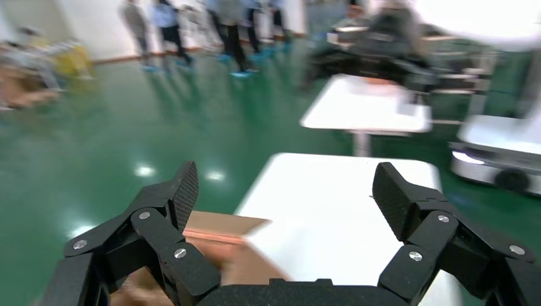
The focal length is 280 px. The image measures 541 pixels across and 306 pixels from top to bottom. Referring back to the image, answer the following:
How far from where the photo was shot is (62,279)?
0.078 meters

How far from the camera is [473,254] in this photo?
9.5 centimetres

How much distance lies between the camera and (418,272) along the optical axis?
0.078 metres

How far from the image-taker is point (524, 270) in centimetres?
8.1

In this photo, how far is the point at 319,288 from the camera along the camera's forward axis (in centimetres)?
7.0

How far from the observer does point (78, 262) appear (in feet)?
0.274

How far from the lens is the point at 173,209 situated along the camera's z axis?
11.9 centimetres
